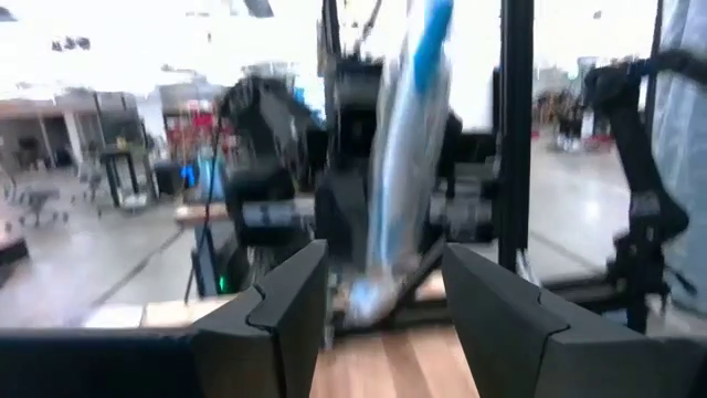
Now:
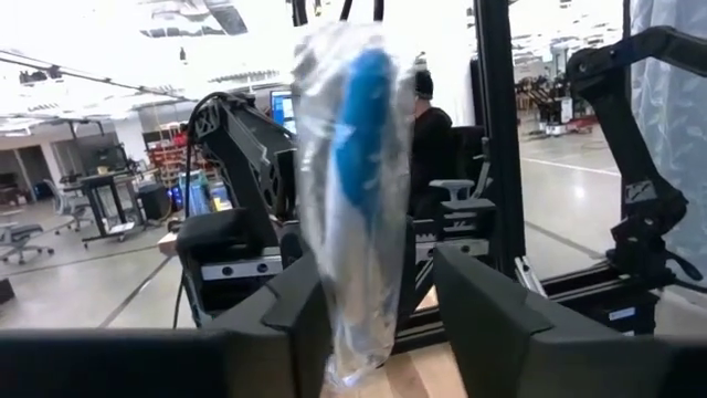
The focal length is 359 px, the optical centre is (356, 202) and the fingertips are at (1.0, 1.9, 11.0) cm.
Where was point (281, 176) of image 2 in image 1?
[308, 150]
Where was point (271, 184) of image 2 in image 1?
[298, 155]
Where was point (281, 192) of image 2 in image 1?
[306, 164]
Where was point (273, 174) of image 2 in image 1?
[301, 147]
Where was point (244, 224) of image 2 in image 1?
[282, 178]
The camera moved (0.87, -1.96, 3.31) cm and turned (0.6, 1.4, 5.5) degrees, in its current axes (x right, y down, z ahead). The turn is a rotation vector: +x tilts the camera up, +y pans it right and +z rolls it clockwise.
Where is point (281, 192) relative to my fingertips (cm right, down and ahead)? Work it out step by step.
Same point in image 1: (306, 164)
Lens distortion: small
Corrected for the turn = (306, 164) rotated by (-0.6, -1.4, -5.5) degrees = (294, 173)
Shift in y = 173 - 192 = -19 px
Pixels from centre = 173 - 202 = -29 px
Depth = (focal length * move down - pixels from centre * move ahead) / shift = (359 * (-1.96) - (-29) * 3.31) / (-19) = (-703.64 - (-95.99)) / (-19) = -607.65 / (-19) = 32.0 cm
Right of the camera = (x - centre x) * depth / focal length = (281 - 356) * 32.0 / 359 = -6.7 cm
Down from the camera = (y - centre y) * depth / focal length = (192 - 202) * 32.0 / 359 = -0.9 cm
From the fingertips = (right, down, depth) - fingertips = (-6.7, -0.9, 32.0) - (1.0, 1.9, 11.0) = (-7.7, -2.8, 21.0) cm
Between the fingers? no
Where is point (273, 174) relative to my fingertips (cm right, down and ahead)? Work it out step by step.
Same point in image 1: (301, 147)
Lens distortion: small
Corrected for the turn = (301, 147) rotated by (-0.6, -1.4, -5.5) degrees = (287, 157)
Shift in y = 157 - 174 = -17 px
Pixels from centre = 157 - 202 = -45 px
Depth = (focal length * move down - pixels from centre * move ahead) / shift = (359 * (-1.96) - (-45) * 3.31) / (-17) = (-703.64 - (-148.95)) / (-17) = -554.69 / (-17) = 32.6 cm
Right of the camera = (x - centre x) * depth / focal length = (273 - 356) * 32.6 / 359 = -7.5 cm
Down from the camera = (y - centre y) * depth / focal length = (174 - 202) * 32.6 / 359 = -2.5 cm
From the fingertips = (right, down, depth) - fingertips = (-7.5, -2.5, 32.6) - (1.0, 1.9, 11.0) = (-8.5, -4.4, 21.6) cm
Between the fingers? no
